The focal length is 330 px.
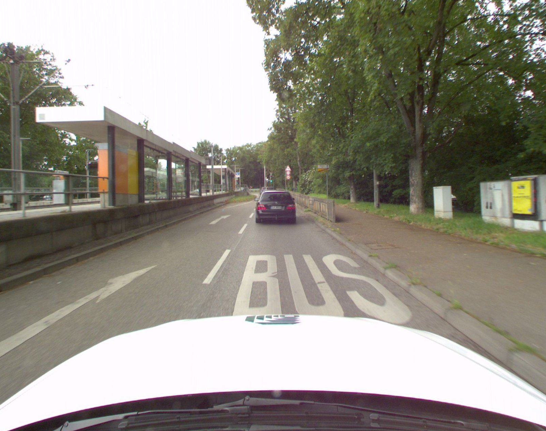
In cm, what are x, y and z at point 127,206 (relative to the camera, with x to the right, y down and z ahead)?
(-466, -29, 1046)

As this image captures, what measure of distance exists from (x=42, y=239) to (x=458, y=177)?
51.4 feet

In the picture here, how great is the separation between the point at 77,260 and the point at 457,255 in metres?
7.59

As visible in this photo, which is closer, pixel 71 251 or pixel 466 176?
pixel 71 251

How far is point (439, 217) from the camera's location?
1110cm

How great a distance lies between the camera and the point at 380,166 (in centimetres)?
1363

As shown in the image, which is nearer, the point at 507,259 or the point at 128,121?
the point at 507,259

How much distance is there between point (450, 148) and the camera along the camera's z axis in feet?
51.7

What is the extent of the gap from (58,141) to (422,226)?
1579 inches

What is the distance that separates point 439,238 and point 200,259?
231 inches

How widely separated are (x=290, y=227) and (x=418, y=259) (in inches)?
274

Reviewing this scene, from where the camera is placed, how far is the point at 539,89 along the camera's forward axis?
9131 millimetres

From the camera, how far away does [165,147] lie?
14528mm

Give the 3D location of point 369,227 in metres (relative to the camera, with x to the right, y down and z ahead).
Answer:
(3.26, 0.37, 11.33)

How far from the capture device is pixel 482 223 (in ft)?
30.7

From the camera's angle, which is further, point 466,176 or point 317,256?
point 466,176

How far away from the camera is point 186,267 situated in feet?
21.6

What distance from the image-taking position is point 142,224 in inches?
473

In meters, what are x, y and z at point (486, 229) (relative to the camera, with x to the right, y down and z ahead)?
(5.48, 0.34, 8.66)

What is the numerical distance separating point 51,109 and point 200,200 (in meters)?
13.1

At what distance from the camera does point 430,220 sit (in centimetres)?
1084

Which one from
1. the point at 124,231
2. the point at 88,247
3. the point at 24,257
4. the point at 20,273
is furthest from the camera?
the point at 124,231

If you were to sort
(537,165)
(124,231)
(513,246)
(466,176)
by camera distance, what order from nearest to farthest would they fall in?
(513,246) < (124,231) < (537,165) < (466,176)
